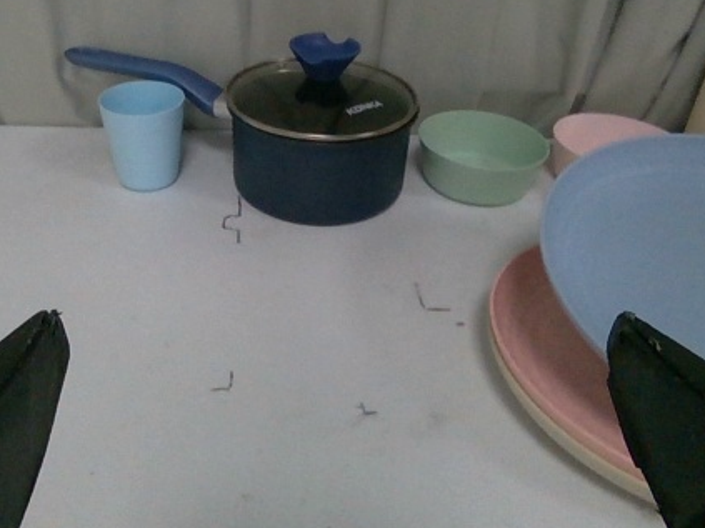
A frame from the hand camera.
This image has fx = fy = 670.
[request] What planar move lines the claw up with the pink plate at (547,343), no forward motion?
[reply] 0.178 m to the right and 0.243 m down
[request] How much more forward travel do the fingers need to be level with the pink plate?
[reply] 0.244 m
